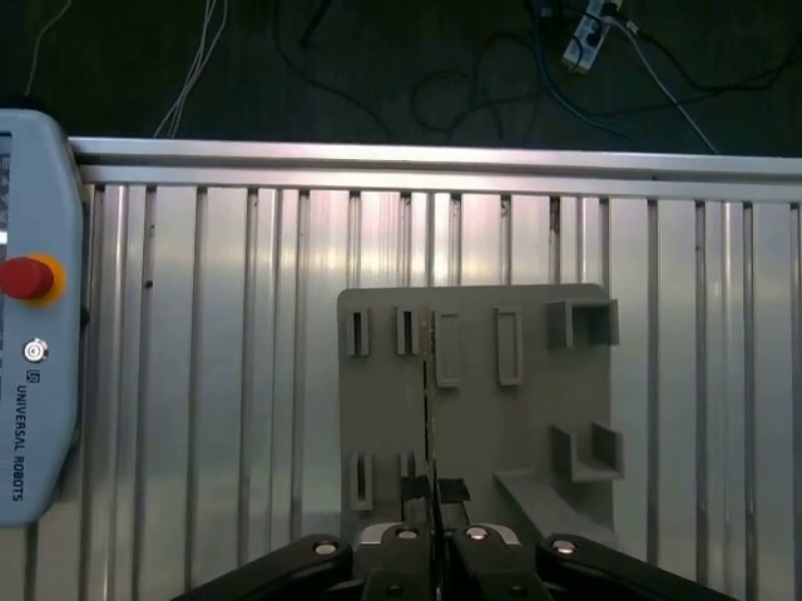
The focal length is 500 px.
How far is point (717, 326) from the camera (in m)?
0.39
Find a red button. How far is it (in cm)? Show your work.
Position in the image: (26, 278)
Edges: (26, 257), (26, 298)
Size in pixels = 298 − 257 = 41 px
Physical size ≈ 2.8 cm
Distance from the camera = focal length × physical size ÷ size in pixels = 500 × 2.8 ÷ 41 = 34.1 cm
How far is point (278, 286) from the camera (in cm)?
38.5
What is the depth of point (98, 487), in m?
0.37
